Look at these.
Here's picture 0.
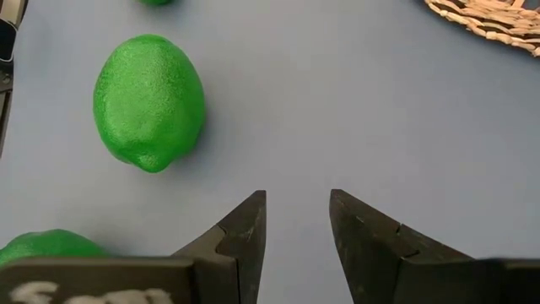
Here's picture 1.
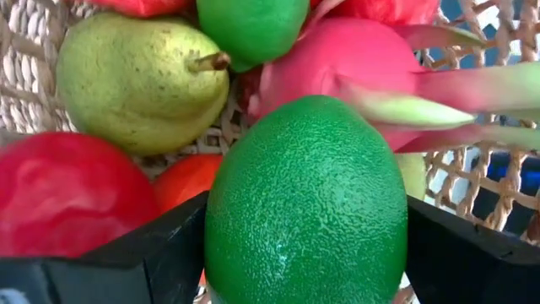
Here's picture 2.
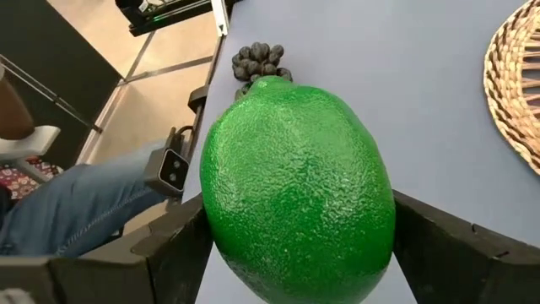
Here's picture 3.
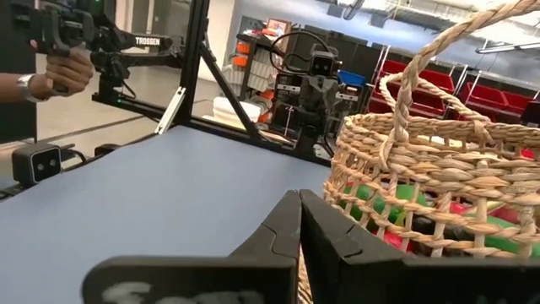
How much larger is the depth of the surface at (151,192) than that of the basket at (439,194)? 21.0 cm
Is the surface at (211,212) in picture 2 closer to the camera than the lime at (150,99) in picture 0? yes
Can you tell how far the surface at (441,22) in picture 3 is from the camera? 434.8 cm
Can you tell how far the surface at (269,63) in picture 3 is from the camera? 268.8 cm
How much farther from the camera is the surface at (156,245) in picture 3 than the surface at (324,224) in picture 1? 25.4 cm
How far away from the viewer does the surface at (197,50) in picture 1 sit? 10.9 cm
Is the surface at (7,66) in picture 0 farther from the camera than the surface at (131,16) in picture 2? no
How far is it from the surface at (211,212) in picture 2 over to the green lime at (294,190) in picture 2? 2.8 cm
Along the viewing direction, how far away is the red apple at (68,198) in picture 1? 9.4 cm
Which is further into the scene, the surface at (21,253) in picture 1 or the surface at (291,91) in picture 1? the surface at (291,91) in picture 1
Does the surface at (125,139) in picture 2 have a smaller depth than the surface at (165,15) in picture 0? no
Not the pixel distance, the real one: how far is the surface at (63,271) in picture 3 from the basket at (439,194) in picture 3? 34.6 cm
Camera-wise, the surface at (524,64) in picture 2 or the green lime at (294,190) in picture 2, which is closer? the green lime at (294,190) in picture 2
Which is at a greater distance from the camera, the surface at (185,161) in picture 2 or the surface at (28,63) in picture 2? the surface at (28,63) in picture 2
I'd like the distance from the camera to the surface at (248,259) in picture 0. 6.8 cm
